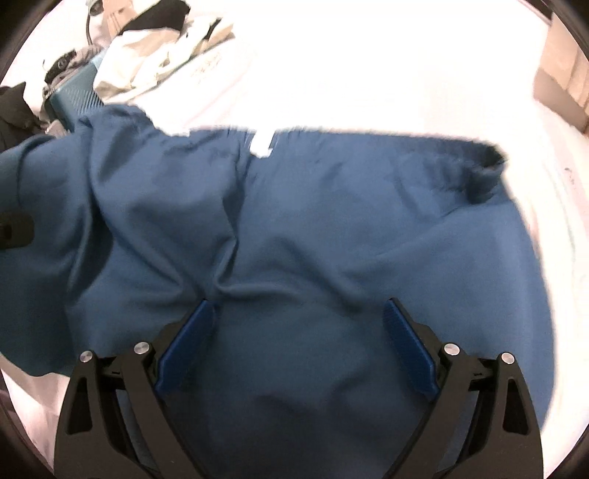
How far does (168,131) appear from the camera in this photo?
1.104 feet

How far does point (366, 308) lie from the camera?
0.390ft

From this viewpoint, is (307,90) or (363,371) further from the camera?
(307,90)

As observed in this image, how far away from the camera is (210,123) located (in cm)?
32.0

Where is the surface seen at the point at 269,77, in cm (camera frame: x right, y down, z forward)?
(-6.8, -35.3, 39.0)

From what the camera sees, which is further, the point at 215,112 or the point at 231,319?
the point at 215,112

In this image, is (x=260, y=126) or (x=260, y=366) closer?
(x=260, y=366)

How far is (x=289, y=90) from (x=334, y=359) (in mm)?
410

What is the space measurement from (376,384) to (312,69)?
0.554m

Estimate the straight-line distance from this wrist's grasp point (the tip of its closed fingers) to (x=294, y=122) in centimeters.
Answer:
26.5

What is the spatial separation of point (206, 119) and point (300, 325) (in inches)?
15.03

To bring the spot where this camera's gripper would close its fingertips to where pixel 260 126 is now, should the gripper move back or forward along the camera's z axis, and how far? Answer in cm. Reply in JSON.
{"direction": "forward", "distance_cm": 16.3}

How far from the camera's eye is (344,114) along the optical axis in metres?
0.297

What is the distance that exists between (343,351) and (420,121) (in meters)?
0.367

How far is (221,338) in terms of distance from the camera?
0.113 meters

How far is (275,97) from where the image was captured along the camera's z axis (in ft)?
1.083

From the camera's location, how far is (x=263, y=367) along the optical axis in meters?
0.104

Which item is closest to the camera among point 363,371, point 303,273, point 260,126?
point 363,371

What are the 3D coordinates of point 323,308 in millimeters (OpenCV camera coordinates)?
(13, 37, 122)

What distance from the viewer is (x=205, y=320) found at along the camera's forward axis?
4.01 inches

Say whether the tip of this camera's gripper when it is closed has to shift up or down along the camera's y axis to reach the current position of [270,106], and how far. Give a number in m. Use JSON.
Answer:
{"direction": "up", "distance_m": 0.256}

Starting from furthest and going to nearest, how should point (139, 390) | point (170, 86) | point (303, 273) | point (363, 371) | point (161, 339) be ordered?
point (170, 86) > point (303, 273) > point (363, 371) > point (161, 339) > point (139, 390)

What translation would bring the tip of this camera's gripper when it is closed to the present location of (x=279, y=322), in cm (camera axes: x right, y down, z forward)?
(-1.3, 0.7, -1.1)

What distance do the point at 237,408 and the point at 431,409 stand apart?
9.2cm

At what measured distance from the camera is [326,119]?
28.7 cm

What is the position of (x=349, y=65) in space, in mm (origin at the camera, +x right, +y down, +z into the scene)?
(117, -428, 417)

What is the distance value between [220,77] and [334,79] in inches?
11.26
